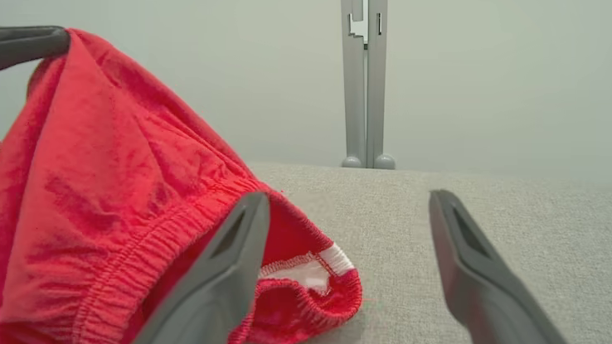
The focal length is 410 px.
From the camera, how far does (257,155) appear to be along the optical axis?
80.1cm

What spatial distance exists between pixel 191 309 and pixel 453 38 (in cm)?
65.7

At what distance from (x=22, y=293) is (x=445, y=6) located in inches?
25.10

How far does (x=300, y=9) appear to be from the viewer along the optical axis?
0.66m

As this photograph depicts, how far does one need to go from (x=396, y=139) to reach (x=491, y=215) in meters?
0.39

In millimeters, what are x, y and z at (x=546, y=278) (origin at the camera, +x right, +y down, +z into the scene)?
(170, 75, 276)

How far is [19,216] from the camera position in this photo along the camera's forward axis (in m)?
0.15

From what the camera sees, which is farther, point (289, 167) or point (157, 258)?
point (289, 167)

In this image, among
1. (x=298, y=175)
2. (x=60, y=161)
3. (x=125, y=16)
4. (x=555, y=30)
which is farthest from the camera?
(x=125, y=16)

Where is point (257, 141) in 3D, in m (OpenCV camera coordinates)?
(-0.090, -0.059, 0.787)

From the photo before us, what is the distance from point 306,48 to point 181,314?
0.66m

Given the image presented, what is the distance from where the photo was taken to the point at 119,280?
151mm

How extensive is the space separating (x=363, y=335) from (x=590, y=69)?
23.53 inches

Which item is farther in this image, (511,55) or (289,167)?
(511,55)

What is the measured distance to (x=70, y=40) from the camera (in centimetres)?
18.6

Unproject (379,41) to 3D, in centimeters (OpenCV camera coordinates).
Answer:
(12.2, -21.5, 66.1)

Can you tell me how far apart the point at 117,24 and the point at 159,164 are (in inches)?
26.41

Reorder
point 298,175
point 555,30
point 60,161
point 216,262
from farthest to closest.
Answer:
point 555,30
point 298,175
point 60,161
point 216,262

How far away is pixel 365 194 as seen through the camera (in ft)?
1.30

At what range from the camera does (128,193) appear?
0.561 ft

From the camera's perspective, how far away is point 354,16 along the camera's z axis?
0.65 meters

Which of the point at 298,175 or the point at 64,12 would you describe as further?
the point at 64,12

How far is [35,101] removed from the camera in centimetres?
17.1
